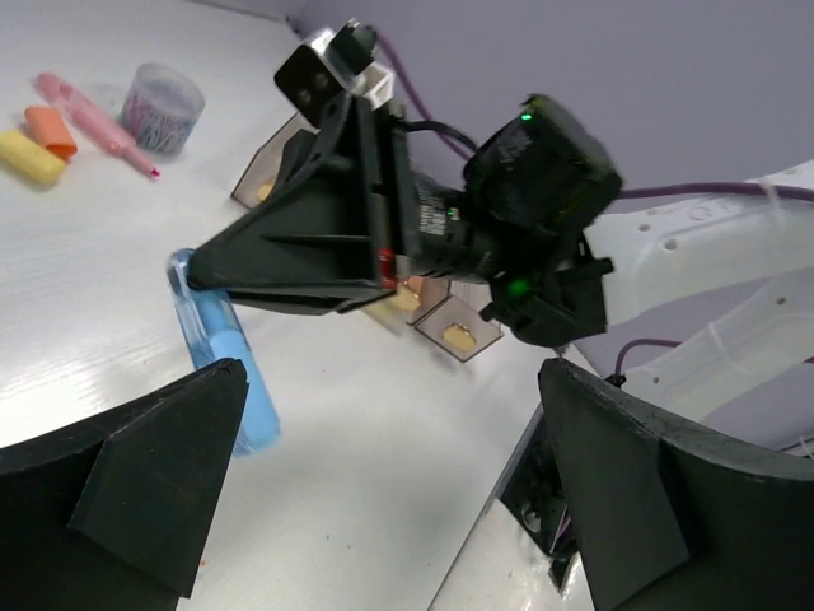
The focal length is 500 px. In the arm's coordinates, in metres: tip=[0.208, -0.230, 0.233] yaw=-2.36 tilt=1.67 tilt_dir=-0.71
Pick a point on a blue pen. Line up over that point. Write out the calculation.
Blue pen: pixel (210, 325)
Going straight down, the gripper lands at: (150, 577)
Offset right in the image ≈ -0.043 m (as if seen from straight overhead; perspective puts the point's pixel right of the landing spot)
Offset up in the image ≈ 0.037 m
Image right, in the arm's axes = (cos(yaw), sin(yaw)) = (cos(-2.36), sin(-2.36)) = (-0.710, -0.704)
Image up, in the arm's axes = (-sin(yaw), cos(yaw)) = (0.704, -0.710)
Move = offset right * image right + offset up * image up = -0.043 * (-0.710, -0.704) + 0.037 * (0.704, -0.710) = (0.057, 0.004) m
Goal = tip + move = (0.208, -0.230) + (0.057, 0.004) = (0.265, -0.226) m
Distance to move = sqrt(0.057^2 + 0.004^2) = 0.057 m
Already lined up (within 0.02 m)? 0.057 >= 0.02, so no
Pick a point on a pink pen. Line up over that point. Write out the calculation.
Pink pen: pixel (69, 101)
Going straight down, the gripper lands at: (150, 577)
Offset right in the image ≈ -0.194 m
Offset up in the image ≈ 0.322 m
Image right, in the arm's axes = (cos(yaw), sin(yaw)) = (cos(-2.36), sin(-2.36)) = (-0.710, -0.704)
Image up, in the arm's axes = (-sin(yaw), cos(yaw)) = (0.704, -0.710)
Move = offset right * image right + offset up * image up = -0.194 * (-0.710, -0.704) + 0.322 * (0.704, -0.710) = (0.364, -0.092) m
Goal = tip + move = (0.208, -0.230) + (0.364, -0.092) = (0.572, -0.322) m
Distance to move = sqrt(0.364^2 + (-0.092)^2) = 0.375 m
Already lined up (within 0.02 m)? 0.375 >= 0.02, so no
